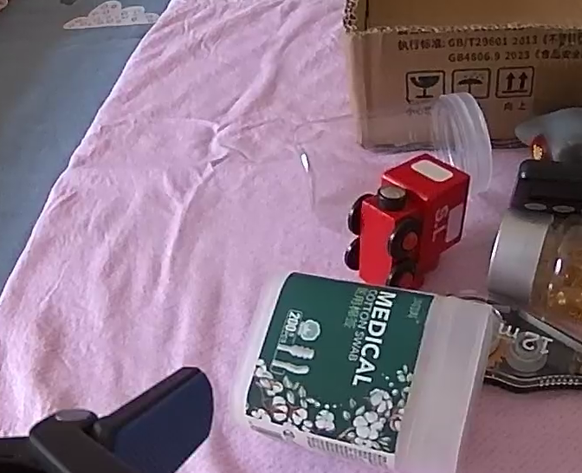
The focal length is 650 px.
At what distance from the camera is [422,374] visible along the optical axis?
0.204 meters

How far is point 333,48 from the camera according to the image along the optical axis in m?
0.451

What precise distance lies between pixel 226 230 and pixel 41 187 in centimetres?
26.1

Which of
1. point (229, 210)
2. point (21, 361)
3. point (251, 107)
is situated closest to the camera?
point (21, 361)

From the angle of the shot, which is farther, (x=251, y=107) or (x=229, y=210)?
(x=251, y=107)

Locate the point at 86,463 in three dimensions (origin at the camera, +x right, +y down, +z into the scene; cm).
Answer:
(-3.0, 3.2, 8.5)

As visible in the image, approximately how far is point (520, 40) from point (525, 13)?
16.2cm

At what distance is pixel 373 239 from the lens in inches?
10.53

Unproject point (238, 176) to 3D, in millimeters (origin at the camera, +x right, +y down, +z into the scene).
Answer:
(-30, -33, 362)

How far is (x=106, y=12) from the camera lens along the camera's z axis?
29.96 inches

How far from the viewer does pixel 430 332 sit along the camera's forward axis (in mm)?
210

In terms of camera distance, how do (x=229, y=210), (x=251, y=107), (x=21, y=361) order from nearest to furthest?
(x=21, y=361), (x=229, y=210), (x=251, y=107)

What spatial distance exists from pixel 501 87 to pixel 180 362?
212mm

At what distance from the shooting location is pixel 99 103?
0.606 metres

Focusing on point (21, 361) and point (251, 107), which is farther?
point (251, 107)

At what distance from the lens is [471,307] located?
21.1 cm

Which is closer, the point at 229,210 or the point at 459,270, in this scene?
the point at 459,270

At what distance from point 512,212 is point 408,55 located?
10.5cm

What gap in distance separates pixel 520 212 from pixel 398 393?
0.328 feet

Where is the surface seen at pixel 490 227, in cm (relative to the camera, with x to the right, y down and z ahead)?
(9.8, -0.4, 30.8)

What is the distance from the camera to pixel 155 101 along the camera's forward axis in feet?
1.420

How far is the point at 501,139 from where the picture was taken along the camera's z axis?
345mm

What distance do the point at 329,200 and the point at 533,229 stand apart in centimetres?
12.1
